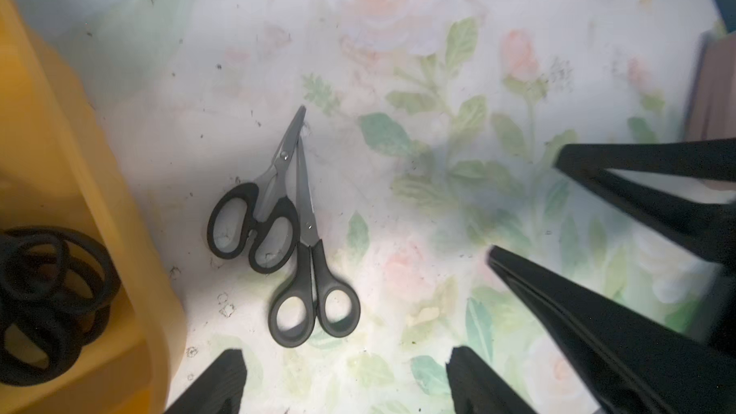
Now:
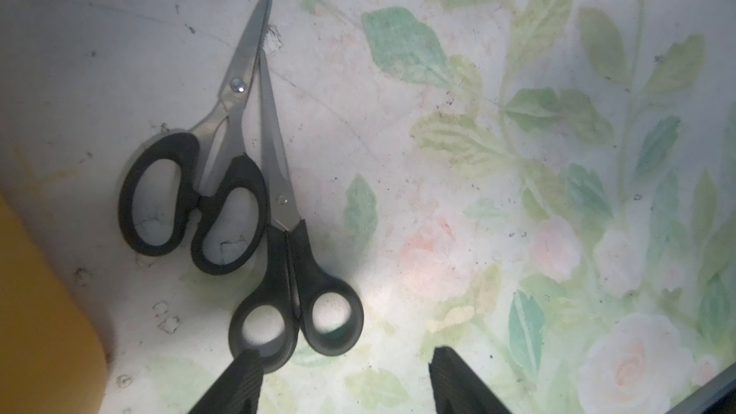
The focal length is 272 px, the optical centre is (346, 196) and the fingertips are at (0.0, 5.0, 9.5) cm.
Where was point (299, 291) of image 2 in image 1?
[316, 290]
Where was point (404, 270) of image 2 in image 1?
[387, 278]
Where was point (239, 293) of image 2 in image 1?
[276, 289]
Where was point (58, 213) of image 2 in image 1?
[167, 230]
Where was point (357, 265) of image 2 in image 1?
[356, 273]
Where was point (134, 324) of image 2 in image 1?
[204, 309]
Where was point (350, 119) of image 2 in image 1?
[351, 177]
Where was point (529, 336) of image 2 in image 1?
[481, 333]
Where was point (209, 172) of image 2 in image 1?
[264, 206]
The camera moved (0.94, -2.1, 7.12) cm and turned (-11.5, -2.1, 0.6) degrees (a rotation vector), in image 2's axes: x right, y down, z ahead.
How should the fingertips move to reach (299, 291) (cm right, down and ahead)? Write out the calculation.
In image 1: (316, 290)
Lens distortion: small
Without the rotation = (316, 290) rotated by (11.5, 2.1, -0.6) degrees = (328, 232)
Disparity in y = 232 − 291 = -59 px
Pixels from centre = 232 − 196 = 36 px
Depth = (focal length × move down − pixels from centre × move ahead) / disparity = (272 × (-2.1) − 36 × 7.12) / (-59) = (-571.2 − 256.32) / (-59) = -827.52 / (-59) = 14.0 cm
Right of the camera ≈ -2.4 cm
Down from the camera ≈ 4.6 cm
From the fingertips = (right, down, depth) − fingertips = (-2.4, 4.6, 14.0) − (0.0, 5.0, 9.5) = (-2.4, -0.4, 4.5) cm
Would closing now pinch that exact spot? no
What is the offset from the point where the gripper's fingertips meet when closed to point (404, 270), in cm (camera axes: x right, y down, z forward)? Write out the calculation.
In image 1: (387, 278)
Lens distortion: small
Without the rotation = (387, 278) rotated by (11.5, 2.1, -0.6) degrees = (396, 221)
Disparity in y = 221 − 270 = -49 px
Pixels from centre = 221 − 196 = 25 px
Depth = (focal length × move down − pixels from centre × move ahead) / disparity = (272 × (-2.1) − 25 × 7.12) / (-49) = (-571.2 − 178) / (-49) = -749.2 / (-49) = 15.3 cm
Right of the camera ≈ 3.3 cm
Down from the camera ≈ 3.9 cm
From the fingertips = (right, down, depth) − fingertips = (3.3, 3.9, 15.3) − (0.0, 5.0, 9.5) = (3.3, -1.1, 5.8) cm
Would closing now pinch that exact spot? no
